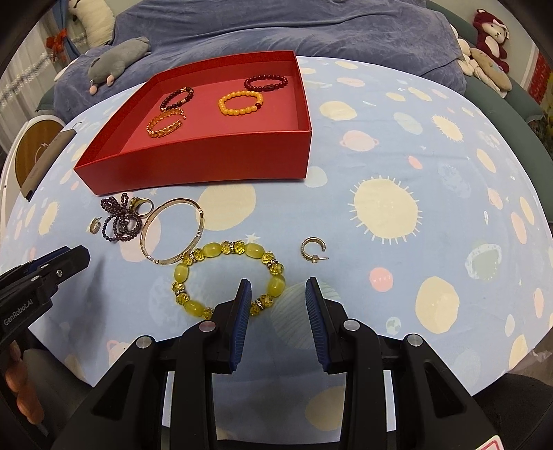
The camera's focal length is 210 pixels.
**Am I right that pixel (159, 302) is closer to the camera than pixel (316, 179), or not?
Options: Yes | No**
Yes

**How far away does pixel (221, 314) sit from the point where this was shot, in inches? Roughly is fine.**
3 in.

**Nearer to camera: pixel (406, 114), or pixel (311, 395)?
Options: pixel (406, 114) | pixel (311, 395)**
pixel (311, 395)

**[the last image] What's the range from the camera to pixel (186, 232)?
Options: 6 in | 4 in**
6 in

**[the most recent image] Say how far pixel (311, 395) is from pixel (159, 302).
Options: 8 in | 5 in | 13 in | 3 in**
5 in

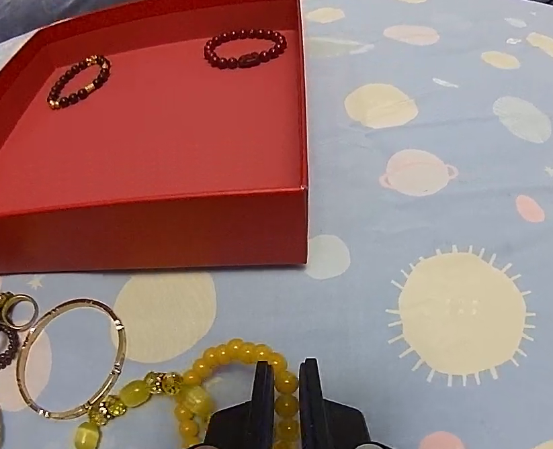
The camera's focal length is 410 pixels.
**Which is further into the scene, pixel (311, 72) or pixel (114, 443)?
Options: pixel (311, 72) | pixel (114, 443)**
pixel (311, 72)

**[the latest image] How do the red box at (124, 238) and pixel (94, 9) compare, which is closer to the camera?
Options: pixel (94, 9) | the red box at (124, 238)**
the red box at (124, 238)

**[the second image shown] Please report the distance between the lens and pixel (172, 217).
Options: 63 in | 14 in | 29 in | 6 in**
6 in

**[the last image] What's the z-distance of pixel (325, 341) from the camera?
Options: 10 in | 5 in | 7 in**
7 in

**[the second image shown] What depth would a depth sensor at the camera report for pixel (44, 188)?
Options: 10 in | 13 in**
10 in

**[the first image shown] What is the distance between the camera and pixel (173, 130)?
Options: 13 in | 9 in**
9 in

